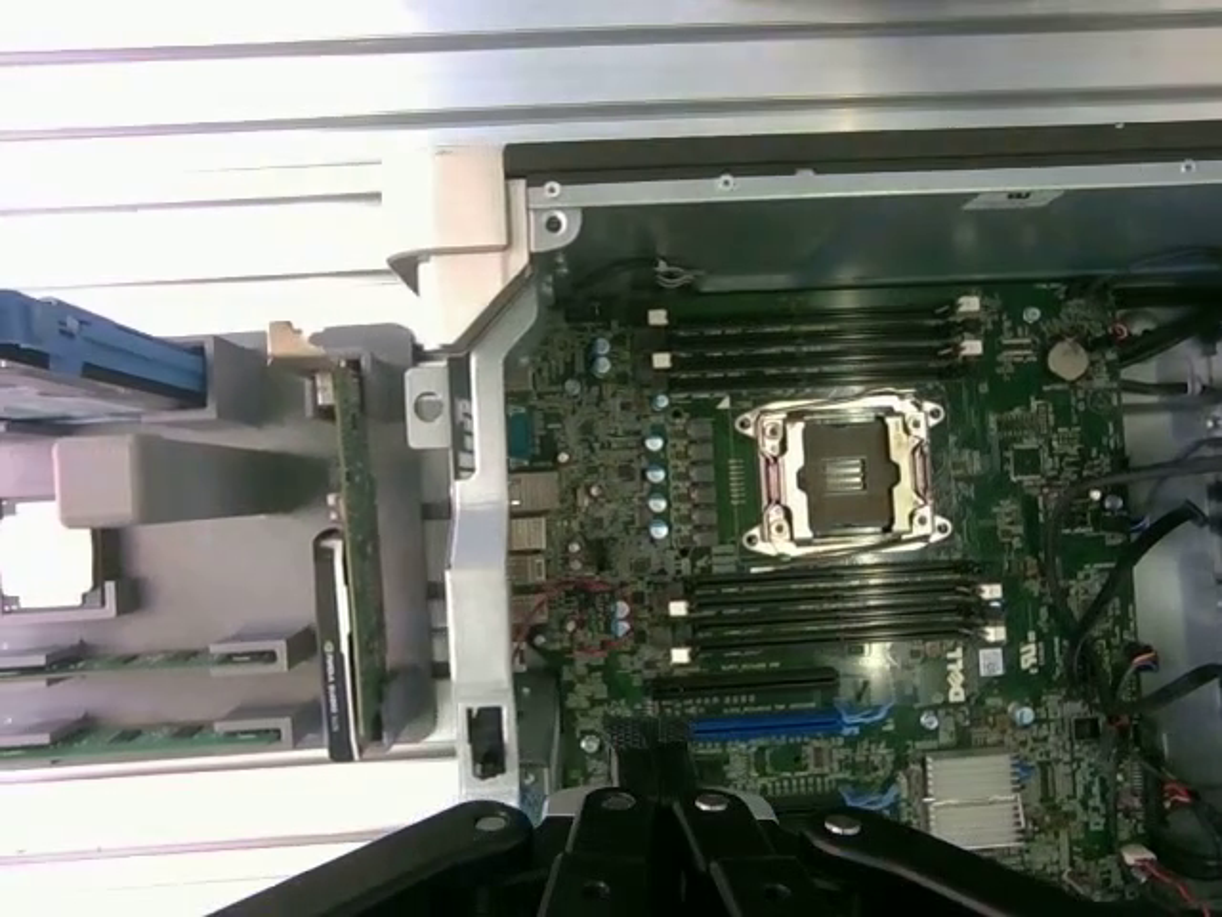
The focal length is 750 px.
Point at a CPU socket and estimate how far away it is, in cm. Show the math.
Position in the image: (846, 482)
Edge pixels: (760, 480), (928, 469)
Apparent span = sqrt((928 - 760)^2 + (480 - 469)^2) = 168 px
Actual span: about 8.2 cm
Depth = focal length * actual span / apparent span = 750 * 8.2 / 168 = 36.6 cm
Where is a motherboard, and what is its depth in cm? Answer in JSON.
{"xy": [783, 495], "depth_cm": 35.7}
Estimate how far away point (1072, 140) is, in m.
0.217
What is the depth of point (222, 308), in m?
0.379
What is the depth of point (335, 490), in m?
0.370
